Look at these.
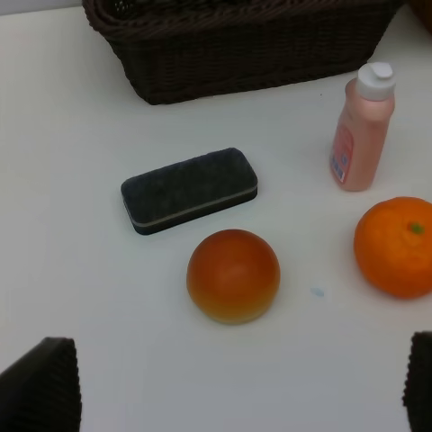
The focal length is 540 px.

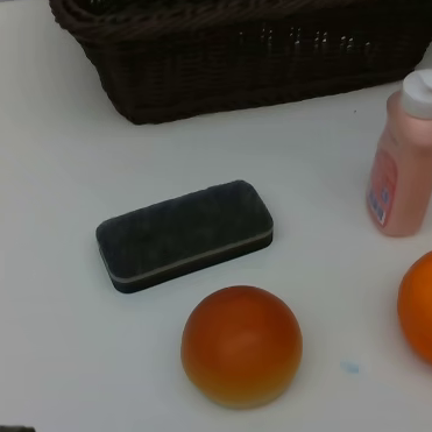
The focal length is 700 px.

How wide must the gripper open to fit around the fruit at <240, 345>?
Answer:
0.060 meters
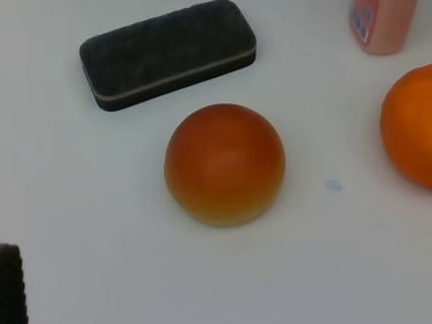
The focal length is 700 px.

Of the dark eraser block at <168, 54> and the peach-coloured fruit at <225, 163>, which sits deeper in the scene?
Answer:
the dark eraser block
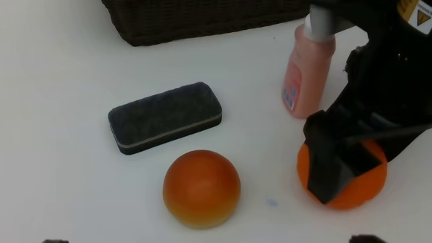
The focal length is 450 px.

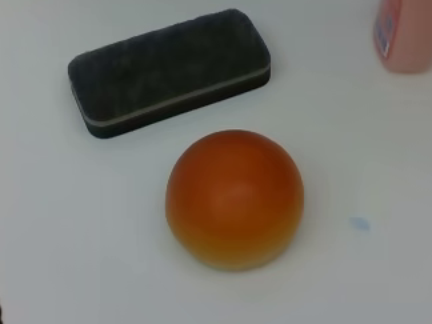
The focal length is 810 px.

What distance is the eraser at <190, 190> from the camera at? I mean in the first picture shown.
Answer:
0.419 meters
